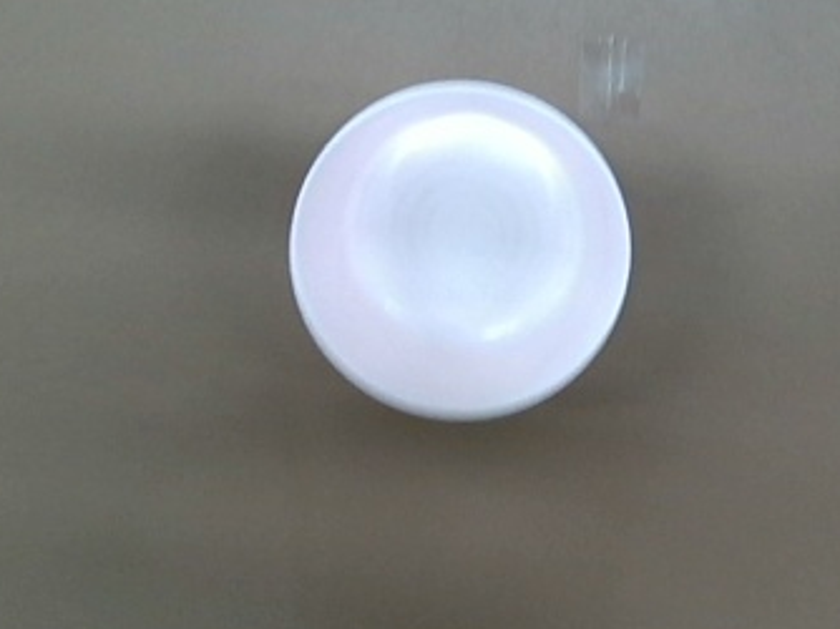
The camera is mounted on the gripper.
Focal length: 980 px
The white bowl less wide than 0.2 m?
Yes
